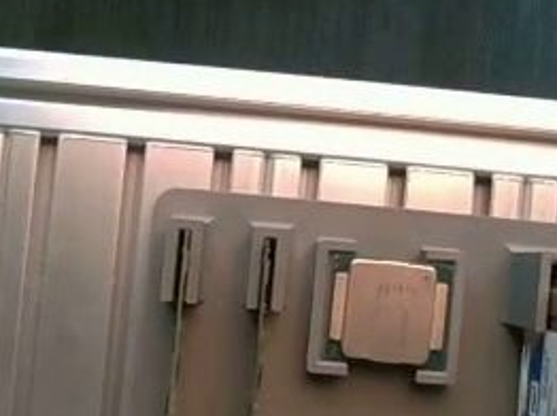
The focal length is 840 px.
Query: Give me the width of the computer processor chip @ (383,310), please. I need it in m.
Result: 0.042 meters
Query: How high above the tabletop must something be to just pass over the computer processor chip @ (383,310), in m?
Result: 0.023 meters
